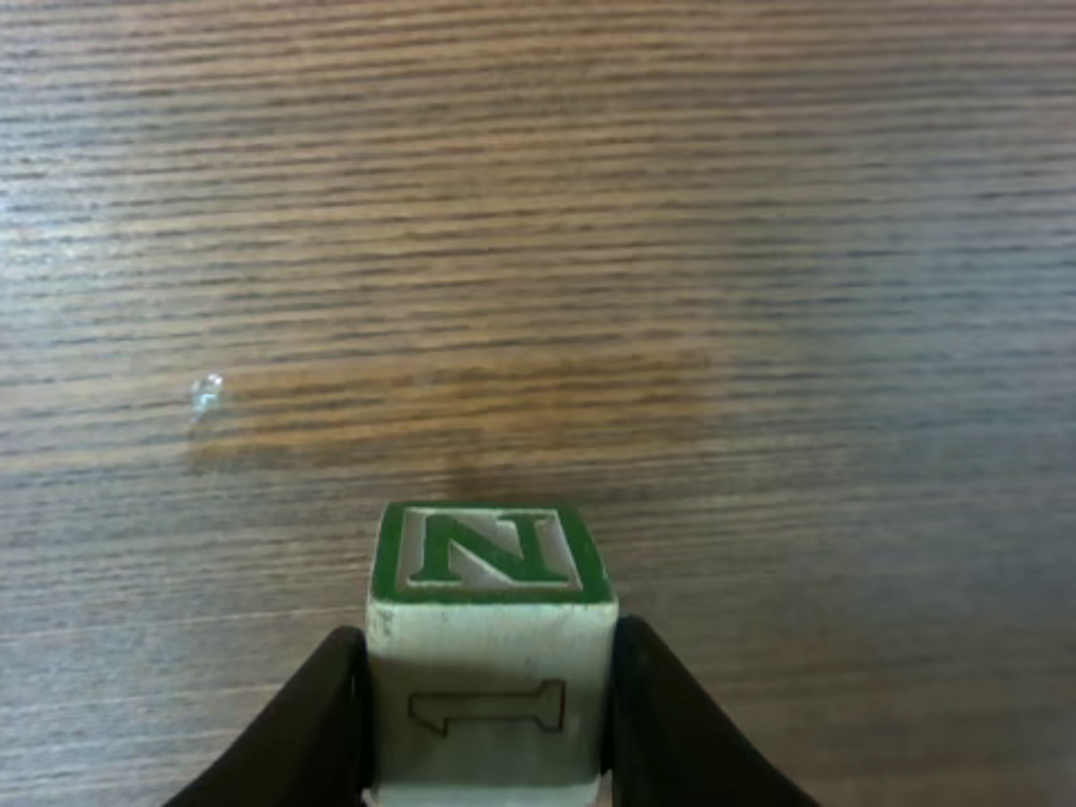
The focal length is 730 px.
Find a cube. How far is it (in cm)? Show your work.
Location: (492, 619)
Endpoints: (370, 654), (608, 654)
Size in pixels = 608 - 370 = 238 px
Physical size ~ 2.8 cm
Distance from the camera = focal length * physical size / size in pixels = 730 * 2.8 / 238 = 8.6 cm
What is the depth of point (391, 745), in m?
0.09
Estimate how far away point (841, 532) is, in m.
0.14
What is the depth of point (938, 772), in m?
0.15
